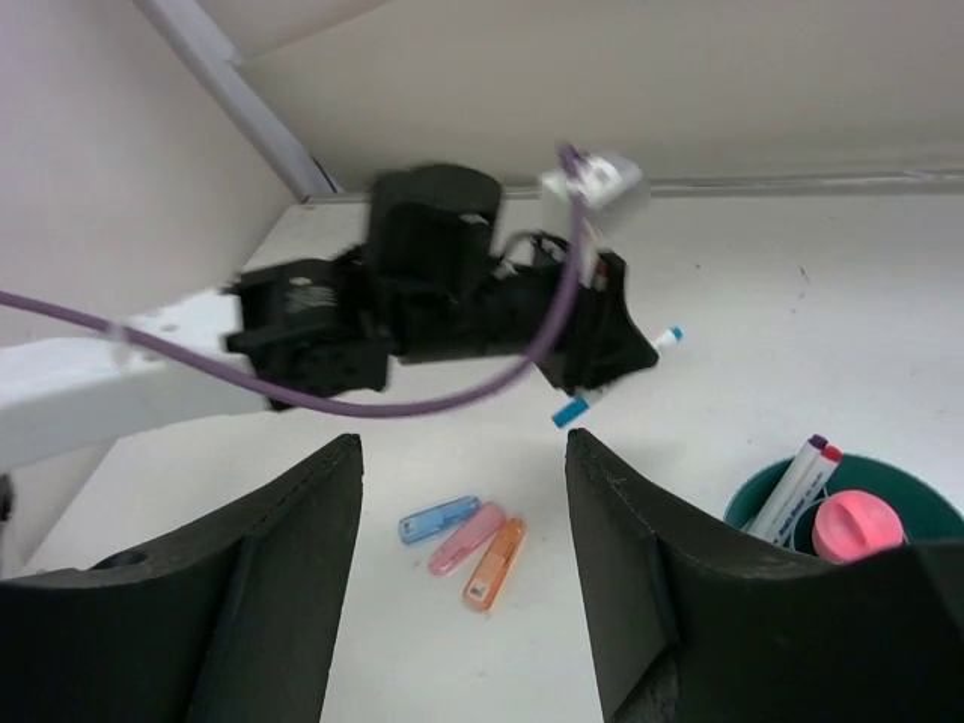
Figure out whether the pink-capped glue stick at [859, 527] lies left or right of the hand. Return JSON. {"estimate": "right"}
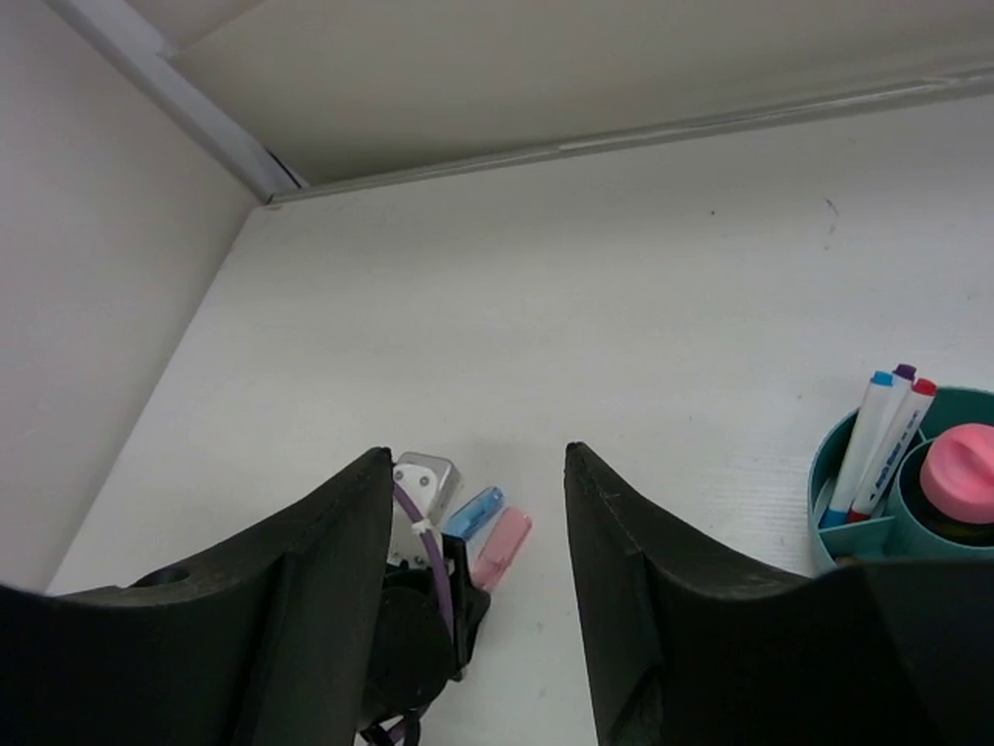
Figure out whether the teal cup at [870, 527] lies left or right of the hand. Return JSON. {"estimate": "right"}
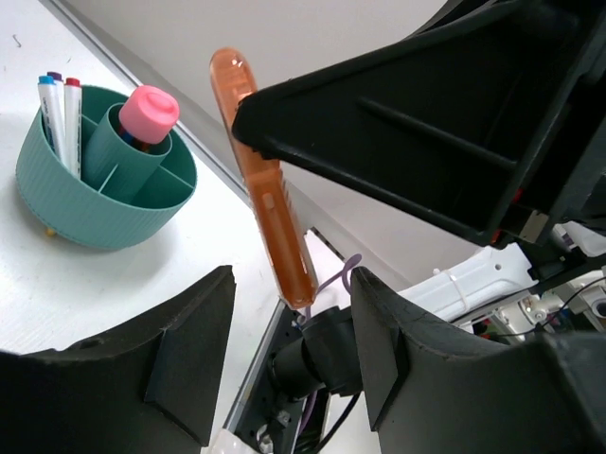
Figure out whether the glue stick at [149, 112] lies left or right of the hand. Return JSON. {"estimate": "left"}
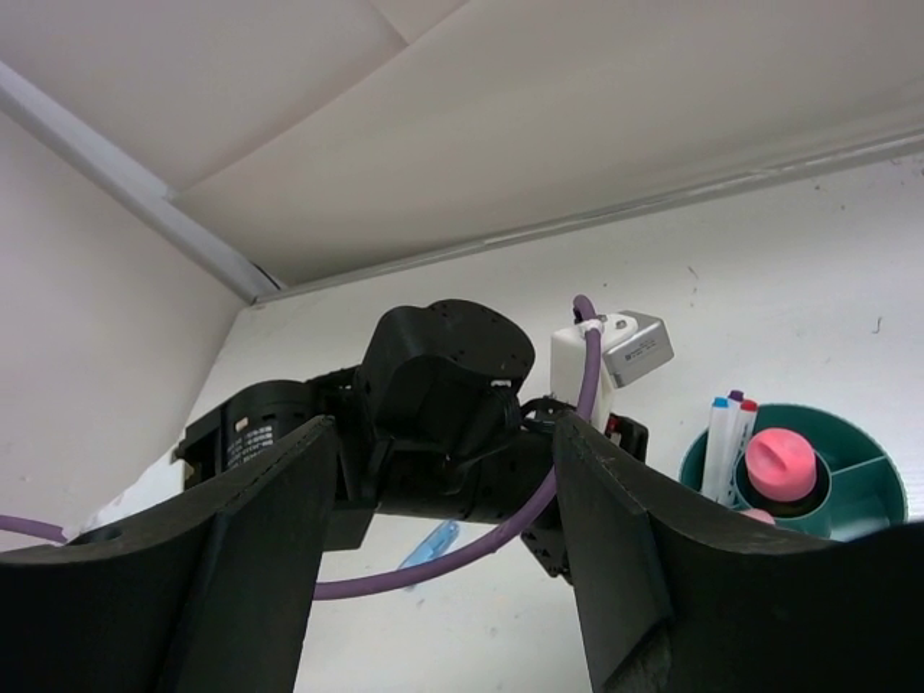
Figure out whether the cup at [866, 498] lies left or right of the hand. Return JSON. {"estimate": "right"}
